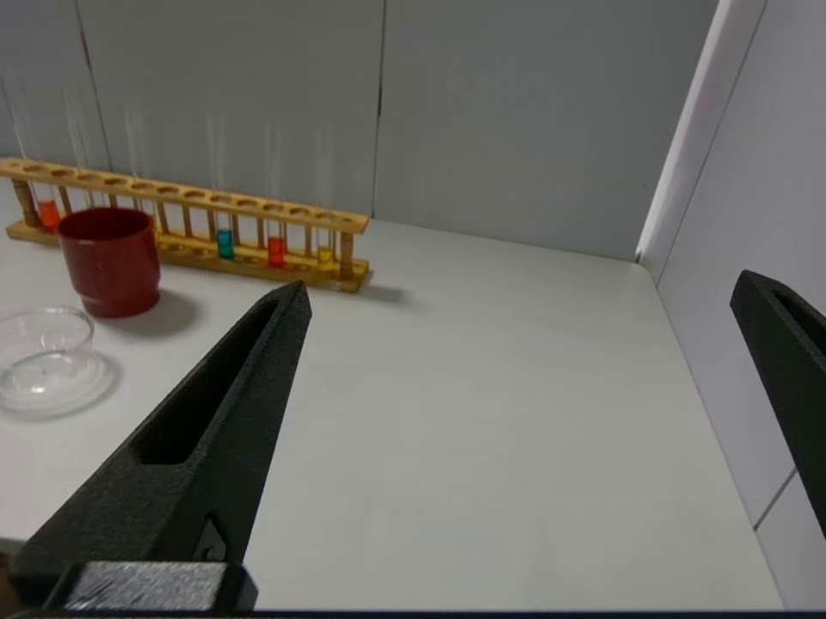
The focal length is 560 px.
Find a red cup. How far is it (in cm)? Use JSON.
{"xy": [108, 246], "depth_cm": 50.8}
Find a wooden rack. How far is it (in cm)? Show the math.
Location: (162, 199)
Endpoints: (171, 263), (184, 185)
Size in the image = √((184 - 171)² + (263 - 185)²) = 79 px
Real size ≈ 9.3 cm
Distance = focal length · real size / size in the image = 560 · 9.3 / 79 = 65.9 cm
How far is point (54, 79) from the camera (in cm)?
76.6
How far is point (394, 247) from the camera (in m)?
0.778
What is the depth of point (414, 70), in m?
0.726
